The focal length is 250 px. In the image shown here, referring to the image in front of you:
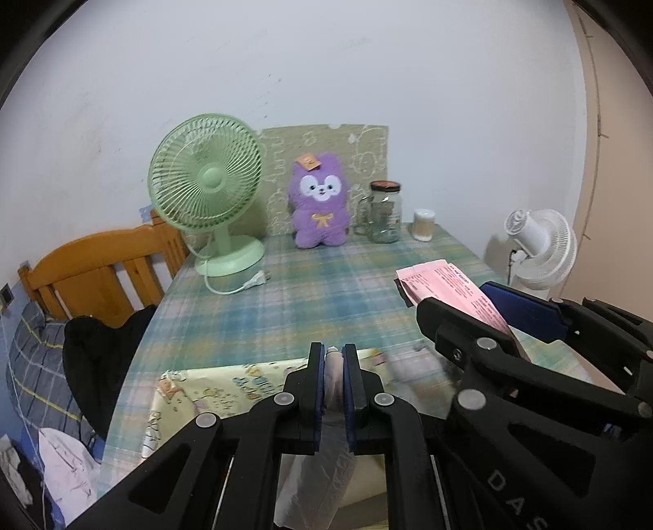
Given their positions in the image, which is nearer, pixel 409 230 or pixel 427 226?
pixel 427 226

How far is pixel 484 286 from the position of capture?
0.122 m

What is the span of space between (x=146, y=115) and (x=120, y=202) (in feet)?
0.835

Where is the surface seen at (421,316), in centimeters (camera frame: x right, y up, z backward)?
(4.3, -1.5, -11.1)

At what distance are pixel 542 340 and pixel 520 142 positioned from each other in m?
0.922

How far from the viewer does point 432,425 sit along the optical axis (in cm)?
6.5

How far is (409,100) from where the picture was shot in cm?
50.2

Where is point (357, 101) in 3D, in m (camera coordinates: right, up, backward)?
(0.070, 0.451, -0.494)

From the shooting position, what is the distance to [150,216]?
0.540m

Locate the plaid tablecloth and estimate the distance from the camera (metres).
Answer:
(318,294), 0.436 metres

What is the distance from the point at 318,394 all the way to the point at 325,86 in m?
0.637

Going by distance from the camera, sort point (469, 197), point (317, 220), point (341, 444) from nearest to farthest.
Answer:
point (341, 444)
point (317, 220)
point (469, 197)

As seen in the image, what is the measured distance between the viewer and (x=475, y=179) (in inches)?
25.64

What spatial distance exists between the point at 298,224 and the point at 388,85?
43.5cm

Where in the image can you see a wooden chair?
[98, 277]

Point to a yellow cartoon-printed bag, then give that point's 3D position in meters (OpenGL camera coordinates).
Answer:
(204, 391), at (-0.112, -0.096, -0.193)

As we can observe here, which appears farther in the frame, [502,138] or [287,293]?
[502,138]

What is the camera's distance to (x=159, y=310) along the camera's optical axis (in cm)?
40.9

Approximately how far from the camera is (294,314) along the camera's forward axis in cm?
39.5

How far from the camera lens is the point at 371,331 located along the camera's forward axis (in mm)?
356
